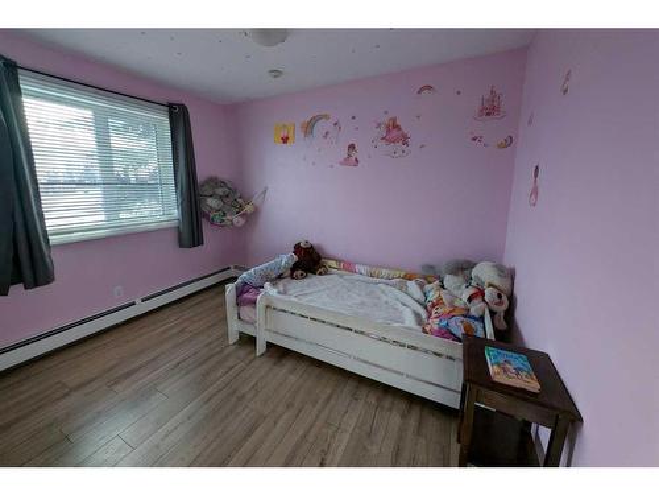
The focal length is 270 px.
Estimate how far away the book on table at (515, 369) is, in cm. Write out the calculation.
Endpoints: (485, 347), (539, 392)
Actual size ≈ 26.2 cm
Size in pixels = √((539 − 485)² + (392 − 347)²) = 70 px
Depth = focal length × actual size / size in pixels = 270 × 26.2 / 70 = 101.1 cm
